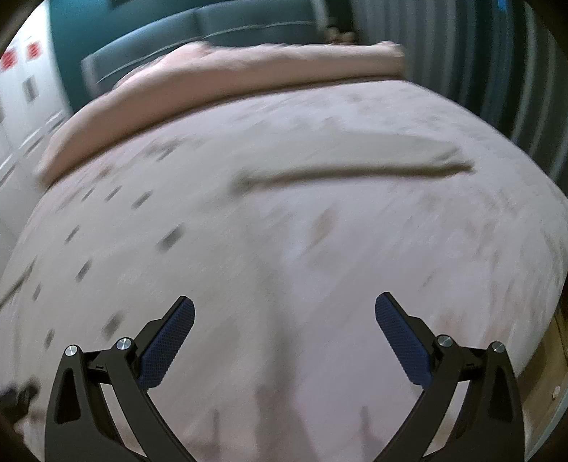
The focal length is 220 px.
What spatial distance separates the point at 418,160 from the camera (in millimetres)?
293

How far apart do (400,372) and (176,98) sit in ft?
2.739

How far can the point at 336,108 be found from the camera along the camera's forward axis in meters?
0.475

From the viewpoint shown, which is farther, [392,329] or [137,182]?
[137,182]

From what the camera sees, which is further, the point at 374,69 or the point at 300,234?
the point at 374,69

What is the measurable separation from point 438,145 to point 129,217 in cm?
55.4

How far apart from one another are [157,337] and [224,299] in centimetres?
11.1

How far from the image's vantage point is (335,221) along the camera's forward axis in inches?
9.13

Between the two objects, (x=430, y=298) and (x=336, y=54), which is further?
(x=336, y=54)

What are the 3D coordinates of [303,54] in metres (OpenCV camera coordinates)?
(0.071, -0.632, 0.606)

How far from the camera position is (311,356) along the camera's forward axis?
147 millimetres

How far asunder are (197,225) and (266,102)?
472 mm

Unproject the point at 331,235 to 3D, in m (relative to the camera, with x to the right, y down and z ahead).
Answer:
(0.048, 0.004, 0.220)

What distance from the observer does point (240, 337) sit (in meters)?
0.156

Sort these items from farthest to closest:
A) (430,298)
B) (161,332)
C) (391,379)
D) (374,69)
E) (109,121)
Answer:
1. (374,69)
2. (109,121)
3. (430,298)
4. (391,379)
5. (161,332)

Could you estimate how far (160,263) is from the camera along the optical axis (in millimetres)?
215

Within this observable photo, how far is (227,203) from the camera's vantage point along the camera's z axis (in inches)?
10.69

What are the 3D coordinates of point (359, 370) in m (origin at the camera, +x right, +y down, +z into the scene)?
(0.057, 0.104, 0.134)

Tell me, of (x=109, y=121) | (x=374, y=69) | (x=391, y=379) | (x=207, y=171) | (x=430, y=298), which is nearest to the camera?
(x=391, y=379)

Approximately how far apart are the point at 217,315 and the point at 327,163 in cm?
24.7

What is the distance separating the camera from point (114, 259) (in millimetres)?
228

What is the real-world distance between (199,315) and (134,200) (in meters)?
0.265

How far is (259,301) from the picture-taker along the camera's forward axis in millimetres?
178
